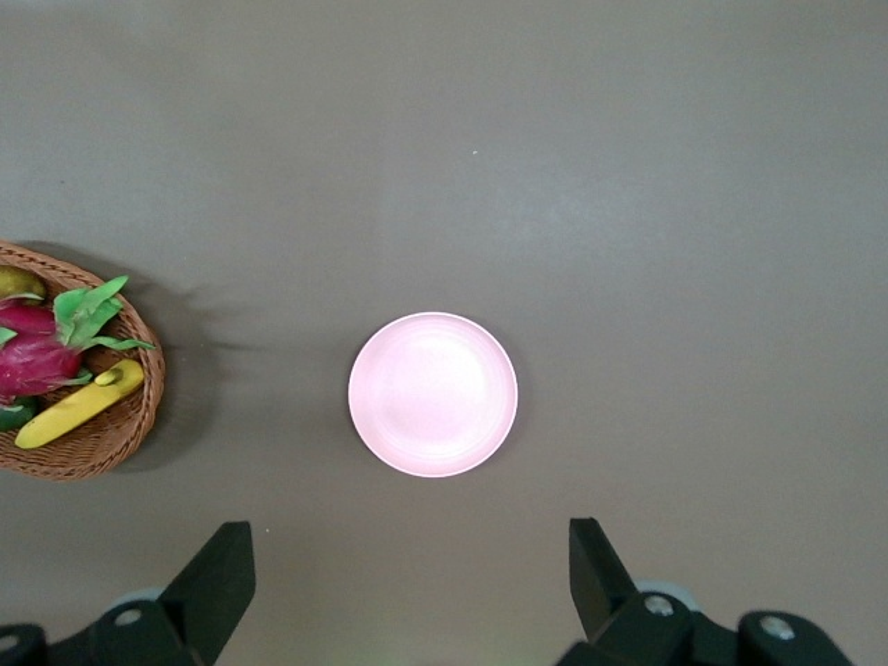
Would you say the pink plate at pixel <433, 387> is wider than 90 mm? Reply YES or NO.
YES
